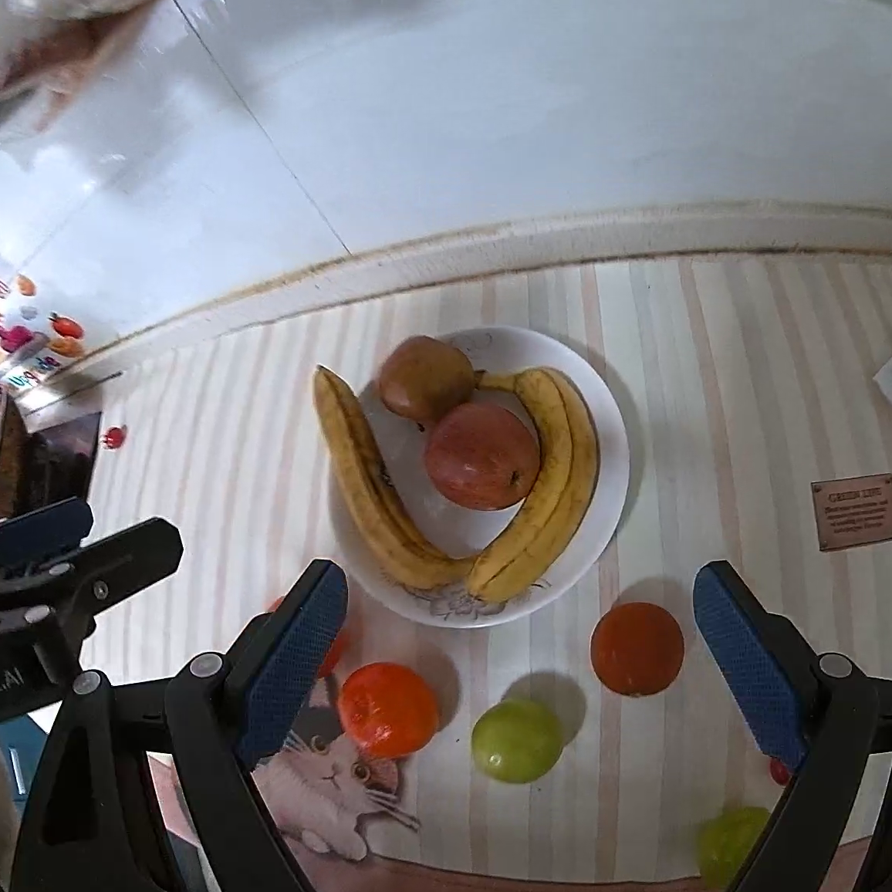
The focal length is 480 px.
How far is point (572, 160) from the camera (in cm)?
29.9
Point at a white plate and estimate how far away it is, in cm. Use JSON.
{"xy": [611, 406], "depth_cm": 30.0}
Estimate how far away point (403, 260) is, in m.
0.378
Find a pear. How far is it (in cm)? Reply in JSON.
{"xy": [426, 376], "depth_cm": 29.3}
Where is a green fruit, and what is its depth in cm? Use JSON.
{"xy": [516, 739], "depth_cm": 22.0}
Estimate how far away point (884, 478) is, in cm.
26.8
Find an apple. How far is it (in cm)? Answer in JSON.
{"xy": [480, 456], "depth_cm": 26.7}
